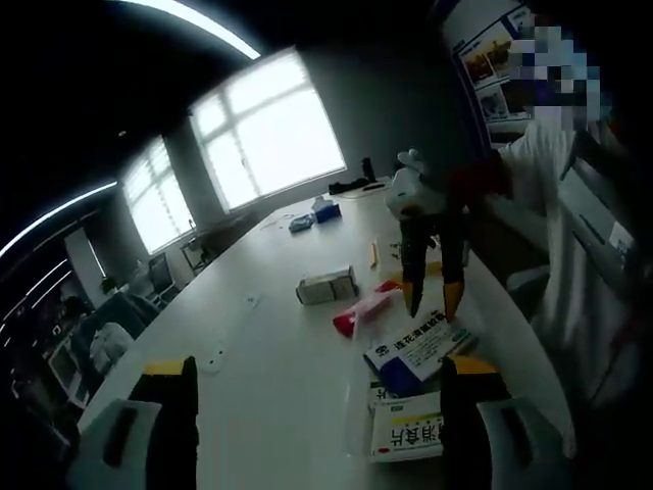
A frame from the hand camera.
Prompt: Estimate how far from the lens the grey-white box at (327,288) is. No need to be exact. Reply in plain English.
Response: The distance between the lens and the grey-white box at (327,288) is 46 centimetres.

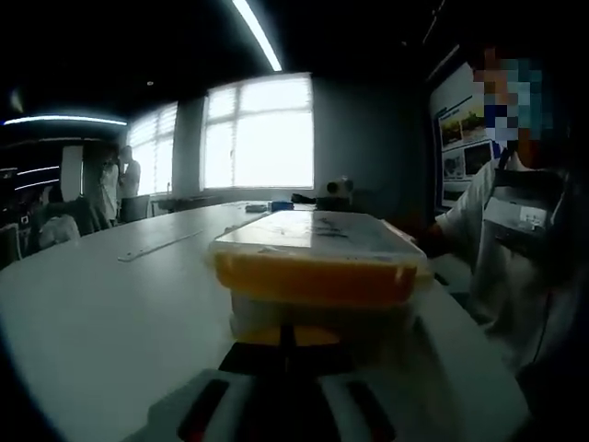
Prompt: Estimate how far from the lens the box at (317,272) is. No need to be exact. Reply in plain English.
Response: The distance between the lens and the box at (317,272) is 10 centimetres.

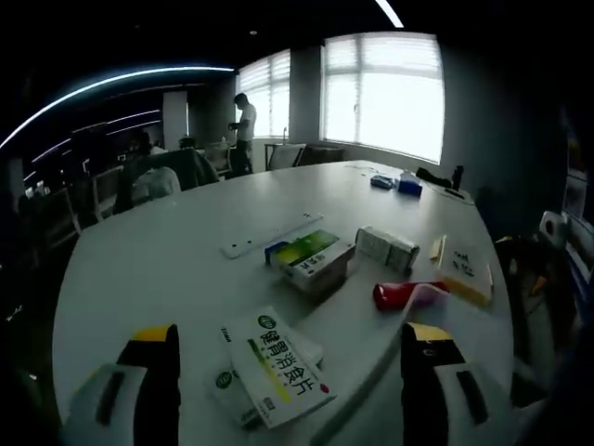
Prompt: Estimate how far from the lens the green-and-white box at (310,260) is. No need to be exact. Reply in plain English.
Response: The distance between the lens and the green-and-white box at (310,260) is 27 centimetres.

